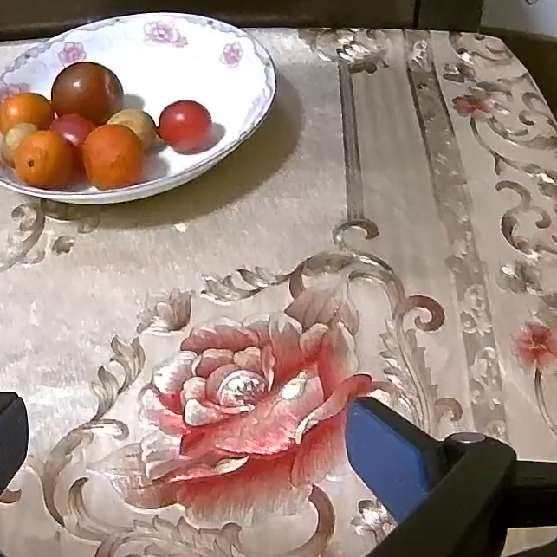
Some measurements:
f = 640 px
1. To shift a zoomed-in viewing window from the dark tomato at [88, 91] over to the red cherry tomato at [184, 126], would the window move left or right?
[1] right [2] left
1
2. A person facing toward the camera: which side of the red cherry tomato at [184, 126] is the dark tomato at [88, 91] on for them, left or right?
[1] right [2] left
1
